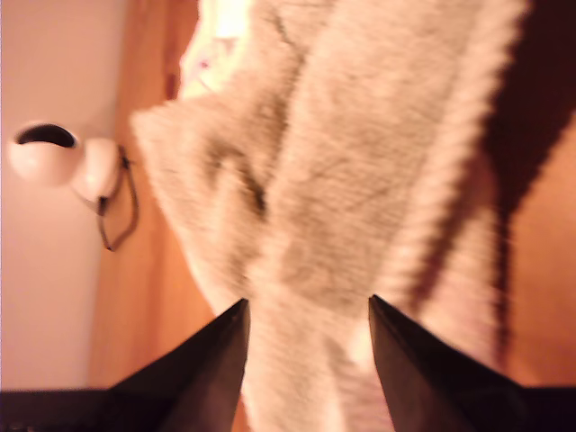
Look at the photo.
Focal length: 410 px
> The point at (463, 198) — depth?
13.8cm
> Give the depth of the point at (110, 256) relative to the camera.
50.5cm
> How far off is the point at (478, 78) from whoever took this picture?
12.9cm
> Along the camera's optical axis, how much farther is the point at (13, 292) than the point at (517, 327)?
35.5cm
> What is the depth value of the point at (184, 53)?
40.4cm
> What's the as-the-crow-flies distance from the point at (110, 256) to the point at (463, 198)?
46.9cm
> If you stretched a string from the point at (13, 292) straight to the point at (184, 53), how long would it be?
34.7cm
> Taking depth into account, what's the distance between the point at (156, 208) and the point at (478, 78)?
33.7cm
